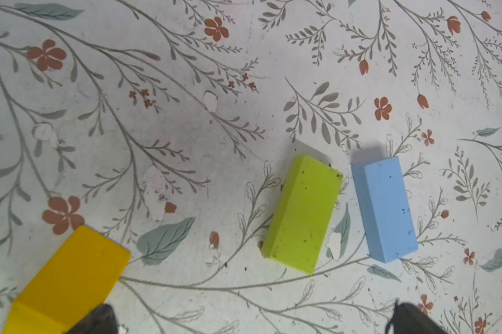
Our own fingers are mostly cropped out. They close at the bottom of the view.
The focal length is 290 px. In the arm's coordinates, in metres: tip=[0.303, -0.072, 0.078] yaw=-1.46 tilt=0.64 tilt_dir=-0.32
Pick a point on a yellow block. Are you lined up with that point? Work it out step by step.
Yellow block: at (72, 284)
Where the gripper would land, going straight down: (215, 264)
Error right in the picture ≈ -0.065 m
Error up in the picture ≈ 0.001 m
Picture right, in the arm's axes = (cos(yaw), sin(yaw)) = (cos(-1.46), sin(-1.46)) = (0.111, -0.994)
Picture up, in the arm's axes = (-sin(yaw), cos(yaw)) = (0.994, 0.111)
Move = error right × picture right + error up × picture up = -0.065 × (0.111, -0.994) + 0.001 × (0.994, 0.111) = (-0.006, 0.065) m
New position = tip + move = (0.303, -0.072) + (-0.006, 0.065) = (0.297, -0.007) m
Distance to move = √((-0.006)² + 0.065²) = 0.065 m
Lined up (within 0.02 m)? 0.065 ≥ 0.02, so no
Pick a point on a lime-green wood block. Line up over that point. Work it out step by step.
Lime-green wood block: at (301, 217)
Where the gripper would land, going straight down: (215, 264)
Error right in the picture ≈ 0.048 m
Error up in the picture ≈ 0.024 m
Picture right, in the arm's axes = (cos(yaw), sin(yaw)) = (cos(-1.46), sin(-1.46)) = (0.111, -0.994)
Picture up, in the arm's axes = (-sin(yaw), cos(yaw)) = (0.994, 0.111)
Move = error right × picture right + error up × picture up = 0.048 × (0.111, -0.994) + 0.024 × (0.994, 0.111) = (0.029, -0.045) m
New position = tip + move = (0.303, -0.072) + (0.029, -0.045) = (0.332, -0.117) m
Distance to move = √(0.029² + (-0.045)²) = 0.054 m
Lined up already (within 0.02 m)? 0.054 ≥ 0.02, so no
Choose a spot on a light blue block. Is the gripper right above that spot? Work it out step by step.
Light blue block: at (377, 177)
Where the gripper would land, going straight down: (215, 264)
Error right in the picture ≈ 0.103 m
Error up in the picture ≈ 0.046 m
Picture right, in the arm's axes = (cos(yaw), sin(yaw)) = (cos(-1.46), sin(-1.46)) = (0.111, -0.994)
Picture up, in the arm's axes = (-sin(yaw), cos(yaw)) = (0.994, 0.111)
Move = error right × picture right + error up × picture up = 0.103 × (0.111, -0.994) + 0.046 × (0.994, 0.111) = (0.057, -0.097) m
New position = tip + move = (0.303, -0.072) + (0.057, -0.097) = (0.360, -0.169) m
Distance to move = √(0.057² + (-0.097)²) = 0.113 m
Lined up (within 0.02 m)? 0.113 ≥ 0.02, so no
